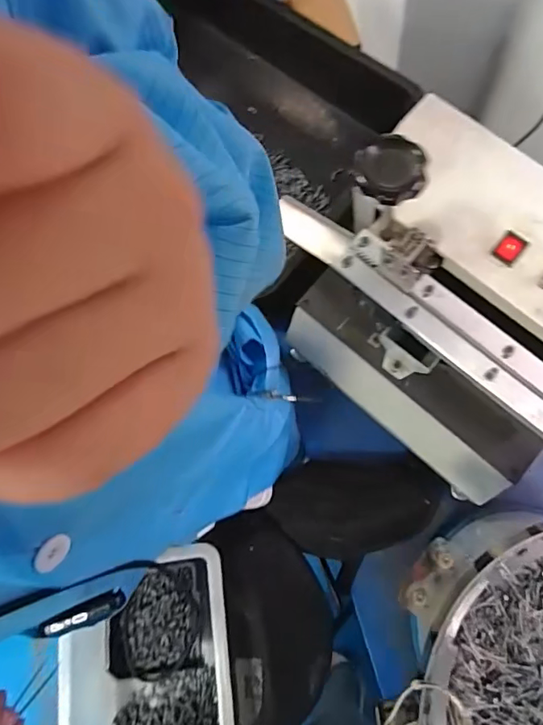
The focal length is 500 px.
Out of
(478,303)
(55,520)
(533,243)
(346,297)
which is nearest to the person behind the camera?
(55,520)

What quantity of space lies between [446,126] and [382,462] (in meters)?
0.476

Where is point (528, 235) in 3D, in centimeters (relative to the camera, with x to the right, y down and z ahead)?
(26.0, -12.8, 45.4)

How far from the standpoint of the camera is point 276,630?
679 millimetres

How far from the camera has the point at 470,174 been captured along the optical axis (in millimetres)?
470

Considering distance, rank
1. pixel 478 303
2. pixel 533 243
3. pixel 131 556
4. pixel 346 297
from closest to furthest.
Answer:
pixel 131 556 < pixel 533 243 < pixel 478 303 < pixel 346 297

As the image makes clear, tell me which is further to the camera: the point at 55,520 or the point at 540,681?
the point at 540,681

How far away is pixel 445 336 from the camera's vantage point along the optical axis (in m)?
0.495

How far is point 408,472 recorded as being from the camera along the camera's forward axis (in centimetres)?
72.1

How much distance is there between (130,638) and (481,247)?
0.652 m

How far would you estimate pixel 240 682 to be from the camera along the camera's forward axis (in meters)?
0.683

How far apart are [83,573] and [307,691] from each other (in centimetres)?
48.3

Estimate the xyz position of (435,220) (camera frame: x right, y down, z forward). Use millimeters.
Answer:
(177, -152, 495)

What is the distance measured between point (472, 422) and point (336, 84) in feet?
1.986

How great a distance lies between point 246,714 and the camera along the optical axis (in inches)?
26.52

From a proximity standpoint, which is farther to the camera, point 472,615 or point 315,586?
point 315,586

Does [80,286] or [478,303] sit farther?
[478,303]

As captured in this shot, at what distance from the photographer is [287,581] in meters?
0.667

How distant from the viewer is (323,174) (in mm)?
826

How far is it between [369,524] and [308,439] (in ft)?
0.520

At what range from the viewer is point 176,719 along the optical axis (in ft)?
2.334

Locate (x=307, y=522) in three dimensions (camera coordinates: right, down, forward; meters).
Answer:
(0.059, 0.219, 0.722)

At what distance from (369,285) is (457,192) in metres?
0.133
